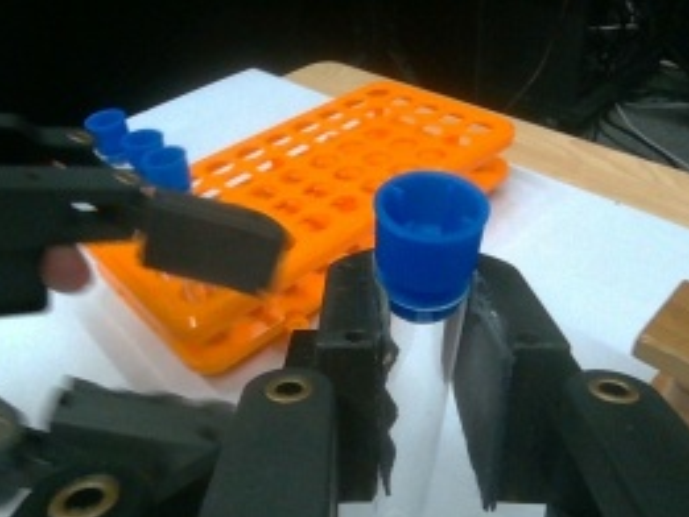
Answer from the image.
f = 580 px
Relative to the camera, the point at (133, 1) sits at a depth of 110.7 cm.
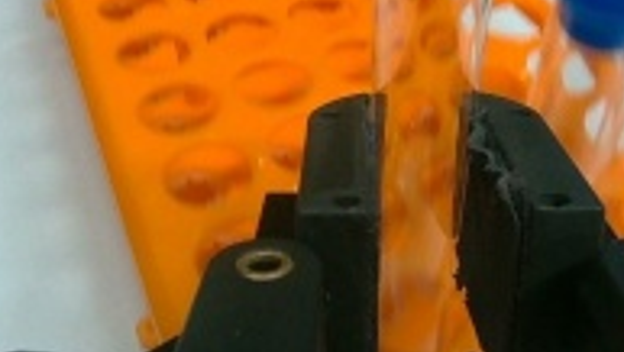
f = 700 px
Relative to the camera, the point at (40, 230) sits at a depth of 19.8 cm.
